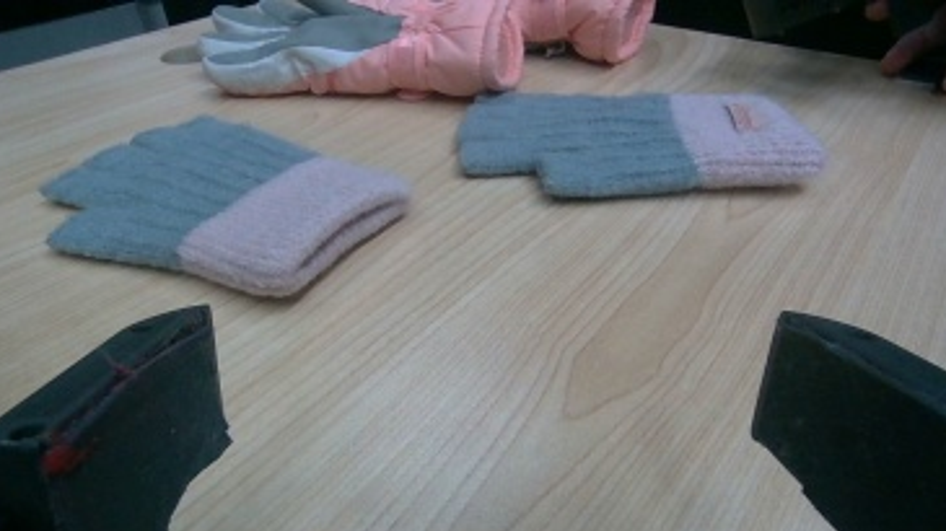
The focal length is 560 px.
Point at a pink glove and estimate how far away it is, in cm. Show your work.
Pixel: (288, 45)
Endpoints: (200, 47), (522, 47)
Apparent span = 522 - 200 = 322 px
Real span ≈ 20.2 cm
Distance = focal length · real span / apparent span = 560 · 20.2 / 322 = 35.1 cm
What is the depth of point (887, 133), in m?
0.28
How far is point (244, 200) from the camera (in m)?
0.22
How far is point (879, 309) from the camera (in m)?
0.18
